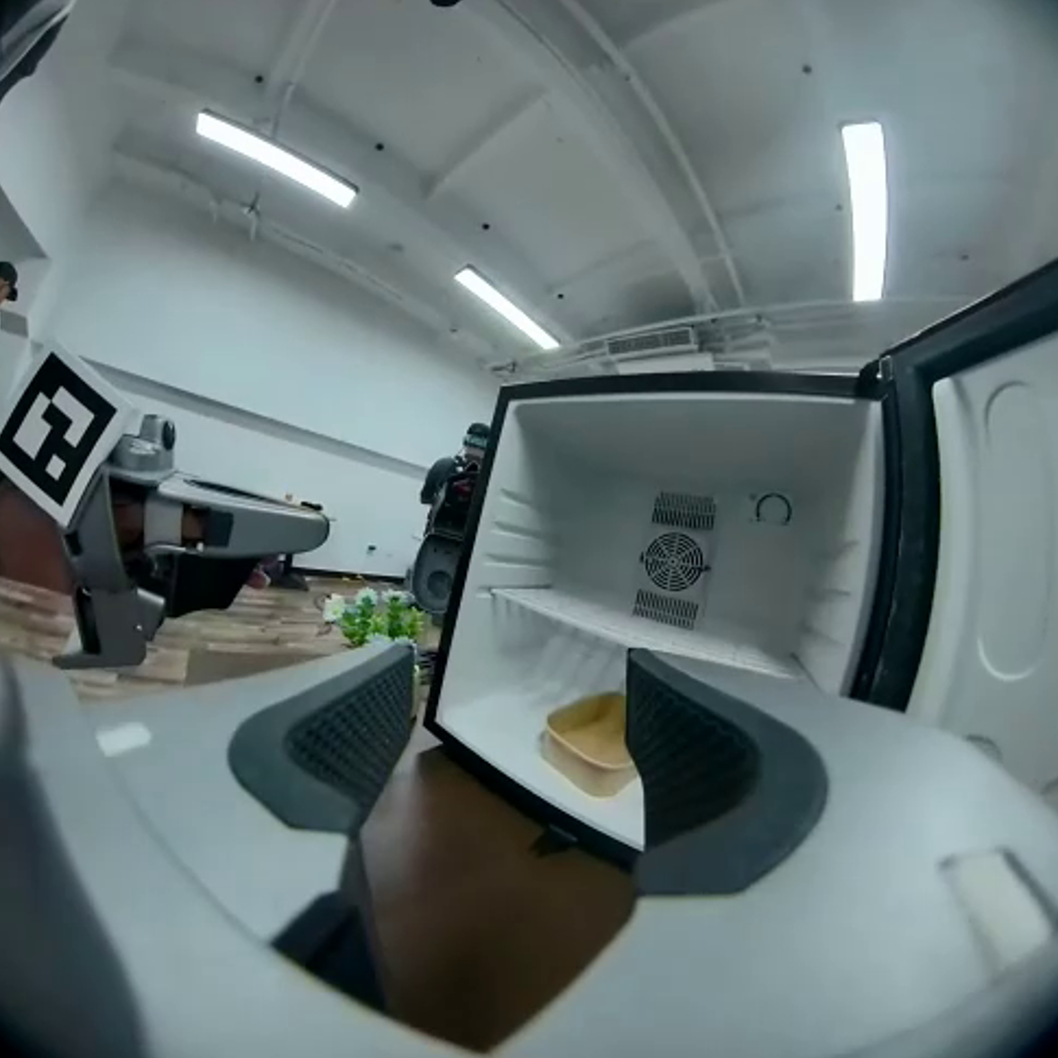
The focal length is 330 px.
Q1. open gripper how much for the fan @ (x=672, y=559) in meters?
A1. 0.083

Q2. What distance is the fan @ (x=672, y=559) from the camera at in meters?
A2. 0.433

